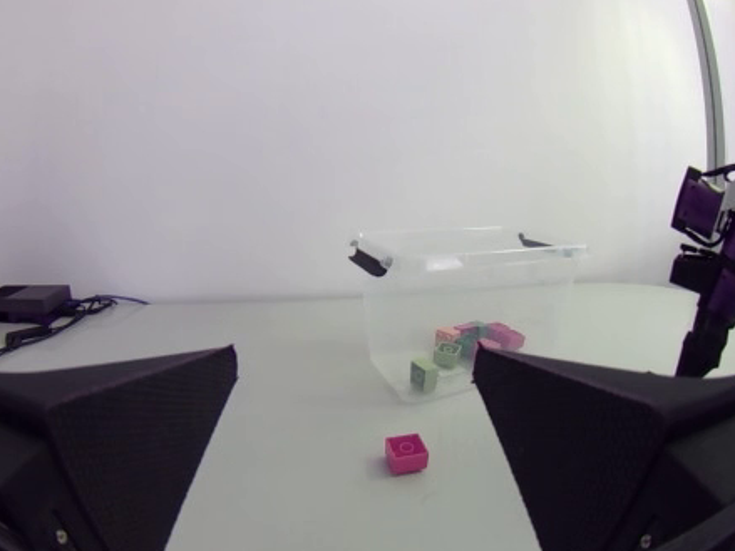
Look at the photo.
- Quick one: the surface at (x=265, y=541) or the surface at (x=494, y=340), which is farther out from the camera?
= surface at (x=494, y=340)
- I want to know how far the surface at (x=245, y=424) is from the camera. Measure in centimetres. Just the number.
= 37.4
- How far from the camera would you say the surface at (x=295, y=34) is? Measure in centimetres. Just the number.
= 66.8
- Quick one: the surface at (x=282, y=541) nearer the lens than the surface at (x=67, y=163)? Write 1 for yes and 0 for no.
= 1
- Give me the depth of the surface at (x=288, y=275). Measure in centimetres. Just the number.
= 79.8
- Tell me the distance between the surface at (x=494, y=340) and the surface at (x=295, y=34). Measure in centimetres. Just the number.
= 69.6
